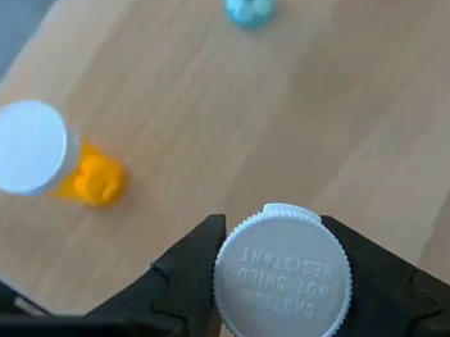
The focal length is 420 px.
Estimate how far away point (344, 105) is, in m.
0.18
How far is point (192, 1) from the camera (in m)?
0.19
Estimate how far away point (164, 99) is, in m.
0.18
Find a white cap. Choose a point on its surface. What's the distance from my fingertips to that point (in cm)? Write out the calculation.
Where the fingertips would meet: at (277, 236), depth ≈ 11.0 cm
White cap: at (282, 279), depth ≈ 7.7 cm
Forward = object depth − fingertip depth = 7.7 − 11.0 = -3.3 cm
Right of the fingertips ≈ -0.2 cm
Down from the fingertips ≈ 0.2 cm
Distance = √(forward² + right² + down²) = √((-3.3)² + (-0.2)² + 0.2²) = 3.3 cm
